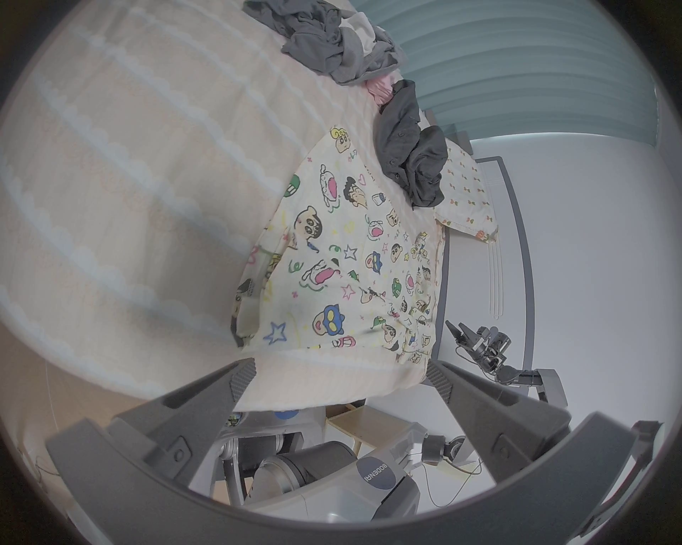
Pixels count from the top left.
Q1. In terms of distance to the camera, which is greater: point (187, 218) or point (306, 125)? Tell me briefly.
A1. Between point (187, 218) and point (306, 125), the object deeper in the scene is point (306, 125).

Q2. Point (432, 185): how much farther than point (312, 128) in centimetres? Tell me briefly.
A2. Point (432, 185) is farther from the camera than point (312, 128) by 20 cm.

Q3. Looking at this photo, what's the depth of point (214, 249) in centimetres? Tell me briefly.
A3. The z-distance from the camera to point (214, 249) is 14 cm.

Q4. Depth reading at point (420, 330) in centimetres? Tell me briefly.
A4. Relative to the camera, point (420, 330) sits at a depth of 48 cm.

